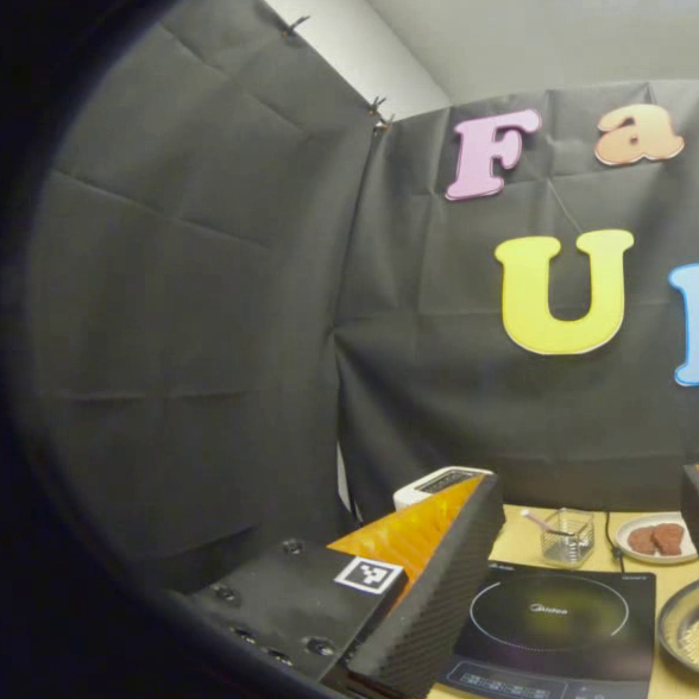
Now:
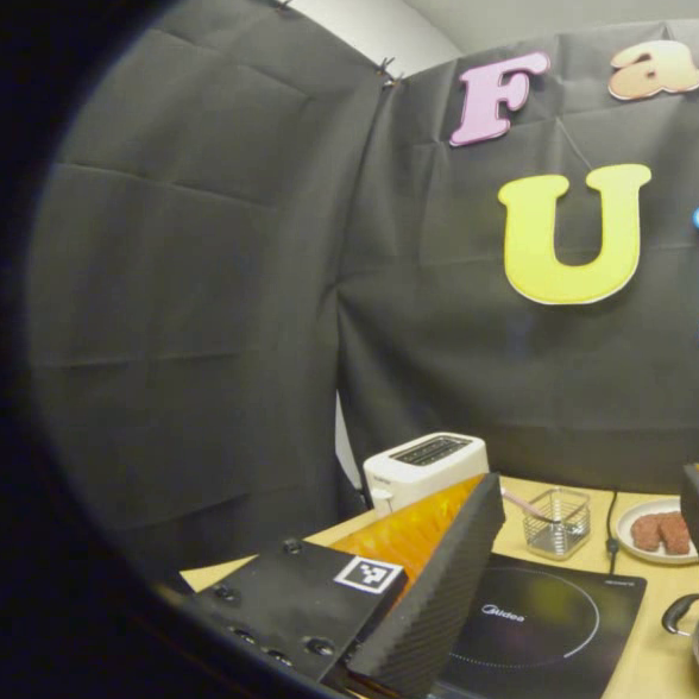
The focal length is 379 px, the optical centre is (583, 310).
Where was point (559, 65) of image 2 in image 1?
[549, 124]
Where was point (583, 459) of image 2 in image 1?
[577, 486]
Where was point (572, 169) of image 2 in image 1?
[562, 230]
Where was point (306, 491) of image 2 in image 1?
[313, 524]
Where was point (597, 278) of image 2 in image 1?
[587, 332]
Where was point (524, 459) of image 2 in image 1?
[524, 487]
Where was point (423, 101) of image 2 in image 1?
[417, 149]
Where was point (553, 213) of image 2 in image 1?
[546, 272]
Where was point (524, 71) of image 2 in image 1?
[517, 129]
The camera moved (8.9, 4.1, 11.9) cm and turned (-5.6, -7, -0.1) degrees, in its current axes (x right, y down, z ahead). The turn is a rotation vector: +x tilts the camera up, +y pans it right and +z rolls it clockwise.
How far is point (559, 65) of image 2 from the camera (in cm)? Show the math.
In image 1: (549, 124)
Lens distortion: too large to triangulate
Estimated depth ≈ 88.5 cm
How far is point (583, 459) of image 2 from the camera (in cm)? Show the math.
In image 1: (577, 486)
Lens distortion: too large to triangulate
Estimated depth ≈ 76.1 cm
